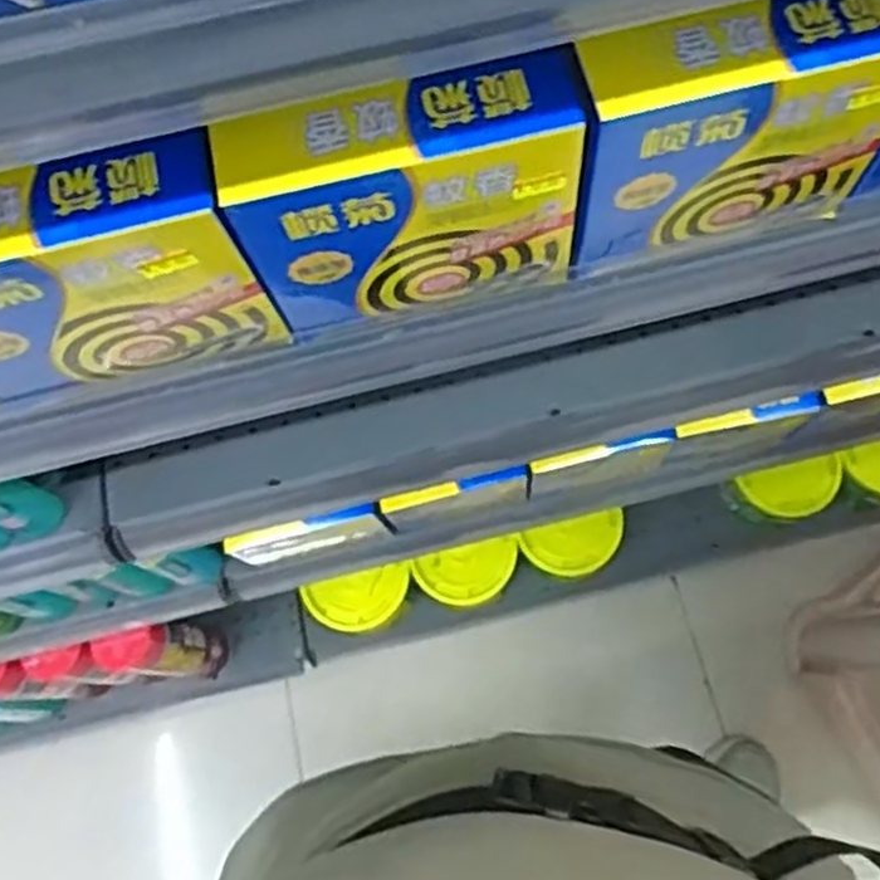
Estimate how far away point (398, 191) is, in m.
0.362
